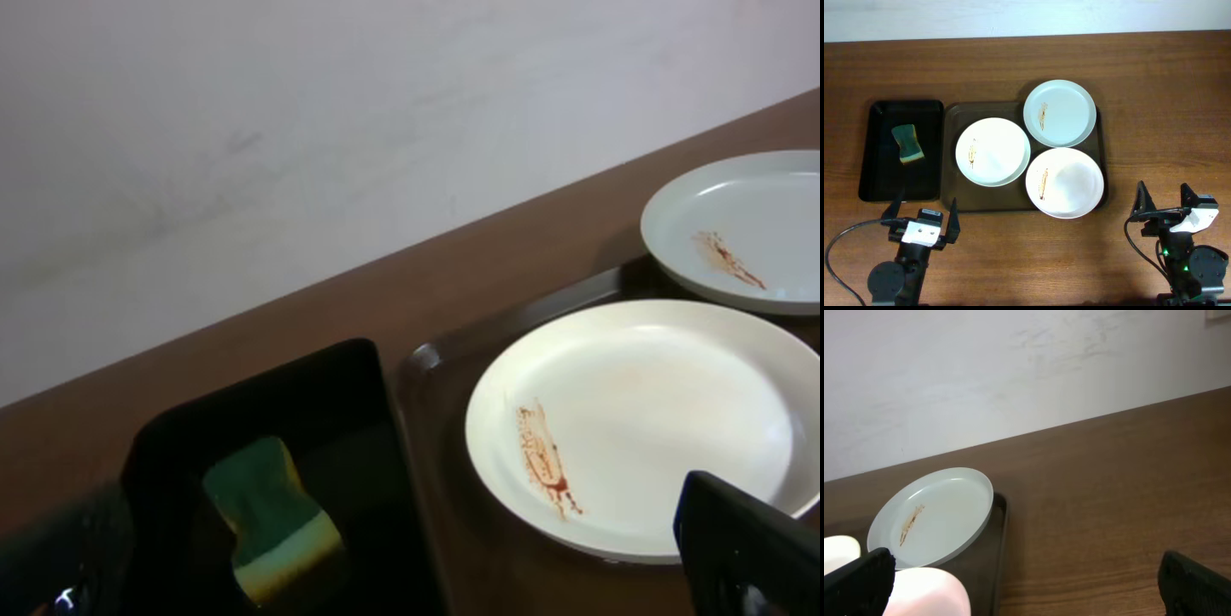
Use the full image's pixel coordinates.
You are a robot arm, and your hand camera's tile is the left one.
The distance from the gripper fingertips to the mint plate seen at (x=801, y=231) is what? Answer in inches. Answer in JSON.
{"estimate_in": 16.6}
